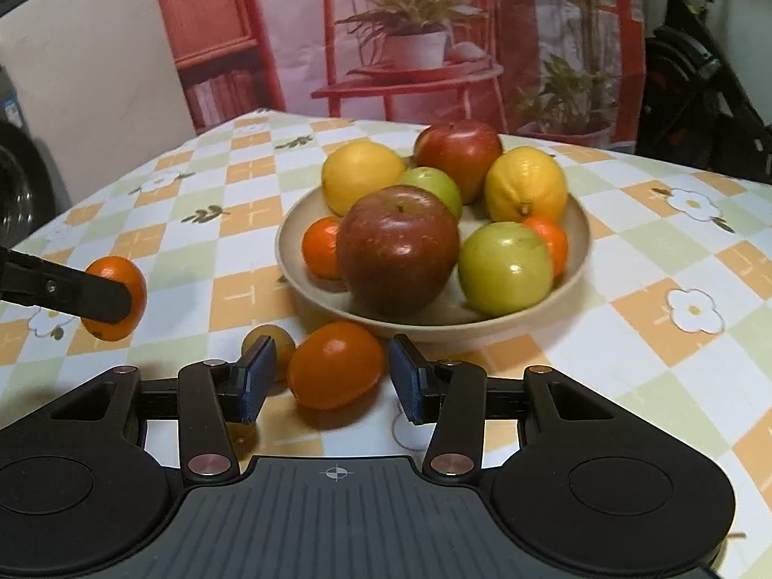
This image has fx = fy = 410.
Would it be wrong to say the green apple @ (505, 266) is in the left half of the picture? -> yes
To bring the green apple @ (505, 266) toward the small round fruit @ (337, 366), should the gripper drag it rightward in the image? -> no
